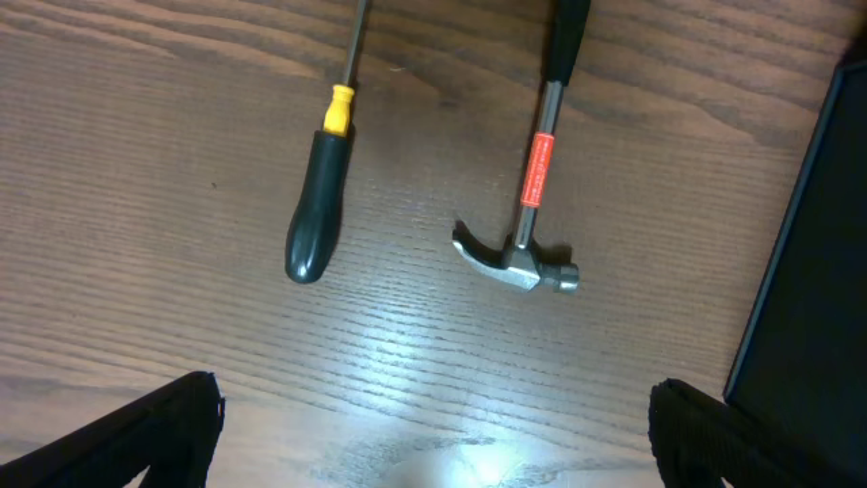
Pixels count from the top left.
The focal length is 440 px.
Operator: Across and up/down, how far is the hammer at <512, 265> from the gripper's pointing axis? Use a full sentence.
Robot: The sideways and vertical offset from the gripper's axis to the hammer at <512, 265> is 3.8 centimeters right and 3.4 centimeters down.
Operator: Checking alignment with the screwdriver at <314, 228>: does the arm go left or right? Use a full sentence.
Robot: The side of the gripper that the screwdriver at <314, 228> is on is the left.
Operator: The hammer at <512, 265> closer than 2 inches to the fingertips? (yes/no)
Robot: no
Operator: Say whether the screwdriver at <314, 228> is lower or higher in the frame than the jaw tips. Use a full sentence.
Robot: The screwdriver at <314, 228> is higher in the frame.
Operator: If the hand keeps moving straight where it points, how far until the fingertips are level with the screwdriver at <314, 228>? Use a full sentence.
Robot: To be level with the screwdriver at <314, 228>, the gripper must still advance 12.7 centimeters.
